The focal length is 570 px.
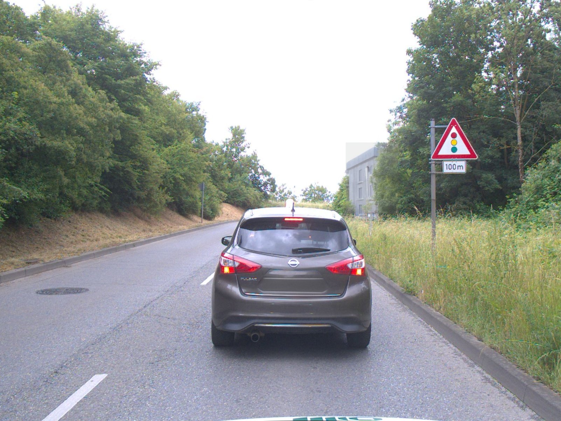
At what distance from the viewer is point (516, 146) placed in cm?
2880

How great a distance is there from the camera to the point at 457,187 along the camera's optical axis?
3237cm

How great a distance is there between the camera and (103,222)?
79.9 ft

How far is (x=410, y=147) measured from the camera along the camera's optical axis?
3439cm

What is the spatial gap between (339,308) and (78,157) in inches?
487

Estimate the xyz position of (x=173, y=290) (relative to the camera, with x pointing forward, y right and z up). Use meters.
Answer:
(10.75, -2.02, -1.43)

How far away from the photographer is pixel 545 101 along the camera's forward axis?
91.2 ft

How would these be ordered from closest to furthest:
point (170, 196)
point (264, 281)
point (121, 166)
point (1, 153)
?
point (264, 281) → point (1, 153) → point (121, 166) → point (170, 196)

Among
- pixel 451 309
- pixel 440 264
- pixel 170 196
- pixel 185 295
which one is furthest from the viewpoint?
pixel 170 196

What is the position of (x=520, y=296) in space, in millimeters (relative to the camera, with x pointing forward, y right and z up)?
(5787, 2503, -860)

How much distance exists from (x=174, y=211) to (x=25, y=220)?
24231 mm

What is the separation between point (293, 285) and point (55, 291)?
240 inches

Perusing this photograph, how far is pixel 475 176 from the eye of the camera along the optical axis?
100.0 ft

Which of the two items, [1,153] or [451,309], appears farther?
[1,153]

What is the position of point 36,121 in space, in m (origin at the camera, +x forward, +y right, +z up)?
(14.59, -6.14, 2.13)

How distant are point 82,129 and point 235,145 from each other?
6449 centimetres

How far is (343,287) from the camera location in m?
5.80

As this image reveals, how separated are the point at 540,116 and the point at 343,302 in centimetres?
2717

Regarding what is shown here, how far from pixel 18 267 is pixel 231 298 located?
26.5ft

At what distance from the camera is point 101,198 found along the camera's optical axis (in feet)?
83.9

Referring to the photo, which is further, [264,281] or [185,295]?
[185,295]

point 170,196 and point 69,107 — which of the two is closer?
point 69,107

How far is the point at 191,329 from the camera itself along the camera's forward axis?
7.27 meters
